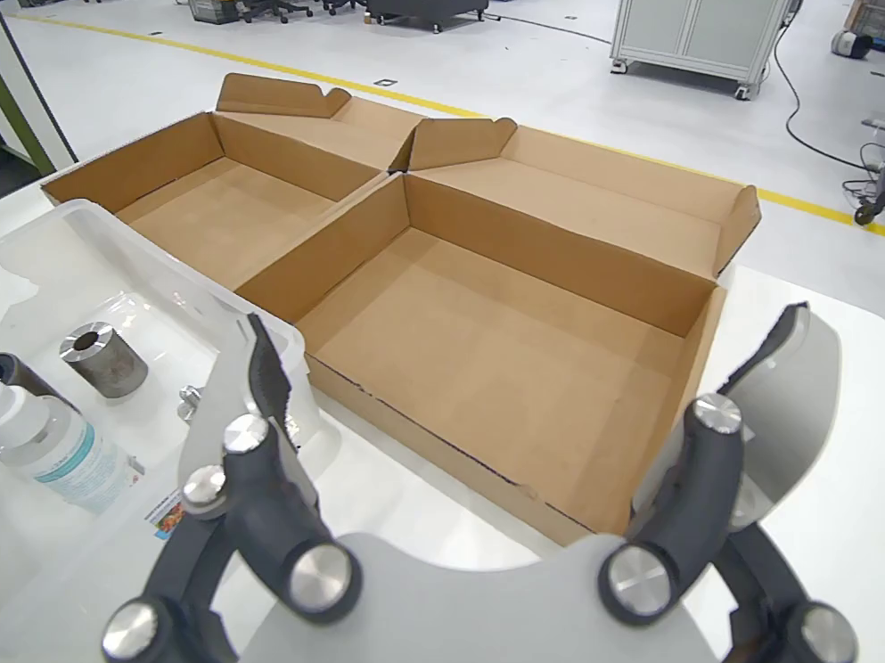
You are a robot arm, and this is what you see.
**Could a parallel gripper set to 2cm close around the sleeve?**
no

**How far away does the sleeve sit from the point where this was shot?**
31.0cm

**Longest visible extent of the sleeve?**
6.3cm

